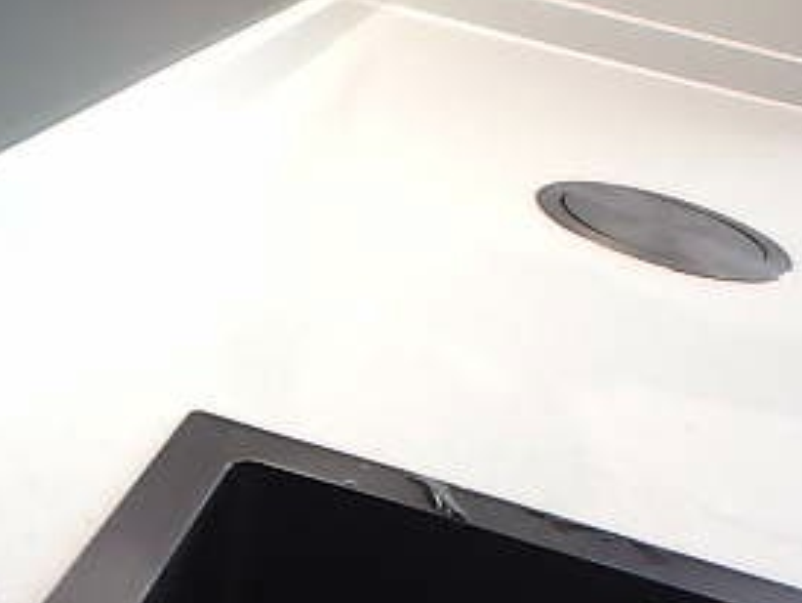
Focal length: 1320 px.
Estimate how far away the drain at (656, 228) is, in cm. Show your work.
Actual span ≈ 16.2 cm
Edge pixels: (543, 190), (784, 271)
Span in the image = √((784 - 543)² + (271 - 190)²) = 254 px
Distance = focal length · actual span / span in the image = 1320 · 16.2 / 254 = 84.2 cm
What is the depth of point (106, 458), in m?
0.456
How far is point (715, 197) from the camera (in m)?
0.974
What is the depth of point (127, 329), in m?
0.554
